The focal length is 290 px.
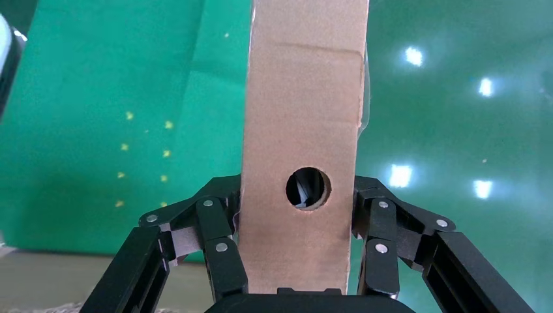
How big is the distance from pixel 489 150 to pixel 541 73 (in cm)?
34.9

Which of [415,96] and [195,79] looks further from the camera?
[415,96]

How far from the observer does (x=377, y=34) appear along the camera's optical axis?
2.370 feet

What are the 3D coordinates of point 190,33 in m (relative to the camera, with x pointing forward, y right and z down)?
(0.574, -0.178, -0.256)

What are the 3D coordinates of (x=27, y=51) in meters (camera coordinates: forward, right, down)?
(0.477, -0.426, -0.183)

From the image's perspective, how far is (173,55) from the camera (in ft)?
1.842

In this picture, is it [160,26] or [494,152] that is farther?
[494,152]

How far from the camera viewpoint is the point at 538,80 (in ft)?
2.929

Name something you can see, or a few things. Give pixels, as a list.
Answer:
- box (303, 117)

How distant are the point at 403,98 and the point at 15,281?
82.0 cm

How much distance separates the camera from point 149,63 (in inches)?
21.46

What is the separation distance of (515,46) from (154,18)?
1031 millimetres

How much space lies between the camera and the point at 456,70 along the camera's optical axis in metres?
0.793

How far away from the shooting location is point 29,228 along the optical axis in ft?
1.537

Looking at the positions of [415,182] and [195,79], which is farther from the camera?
[415,182]

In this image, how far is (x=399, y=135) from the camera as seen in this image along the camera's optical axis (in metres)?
0.734

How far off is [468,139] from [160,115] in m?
0.800

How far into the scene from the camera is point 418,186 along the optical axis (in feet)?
2.409
